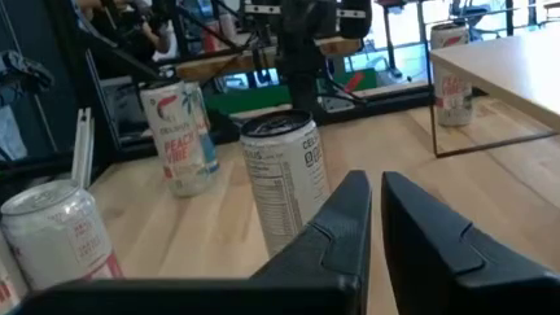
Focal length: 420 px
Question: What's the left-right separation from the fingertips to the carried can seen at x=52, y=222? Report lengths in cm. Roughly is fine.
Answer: left by 22 centimeters

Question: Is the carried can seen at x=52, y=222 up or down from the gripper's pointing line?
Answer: down

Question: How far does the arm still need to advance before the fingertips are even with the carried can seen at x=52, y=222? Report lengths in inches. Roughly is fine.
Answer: 6 inches

